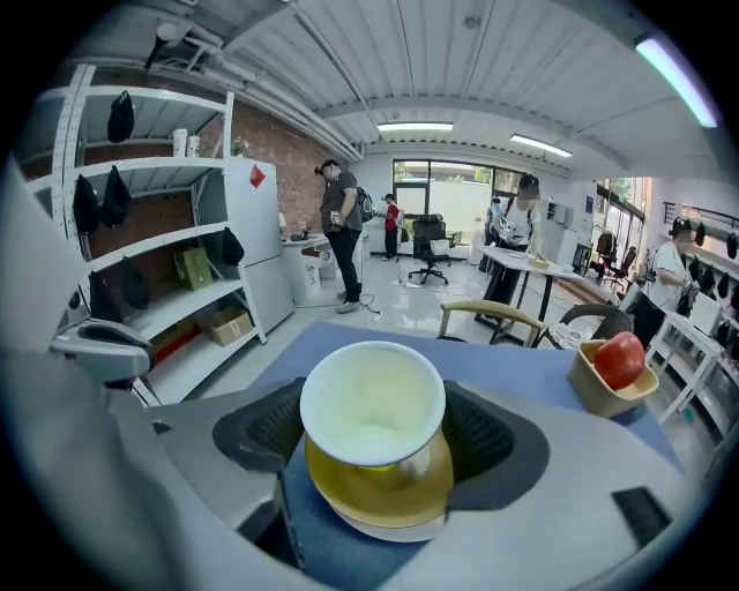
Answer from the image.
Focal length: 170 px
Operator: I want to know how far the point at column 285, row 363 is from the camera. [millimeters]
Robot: Around 233 millimeters.
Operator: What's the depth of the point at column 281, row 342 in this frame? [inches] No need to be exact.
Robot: Around 57 inches.
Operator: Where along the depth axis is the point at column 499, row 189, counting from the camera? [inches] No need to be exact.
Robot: Around 137 inches.
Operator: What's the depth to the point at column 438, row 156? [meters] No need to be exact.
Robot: Around 3.49 meters.
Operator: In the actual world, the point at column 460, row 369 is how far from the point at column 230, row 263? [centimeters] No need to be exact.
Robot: Around 138 centimeters.
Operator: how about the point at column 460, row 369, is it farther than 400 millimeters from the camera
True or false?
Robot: False.
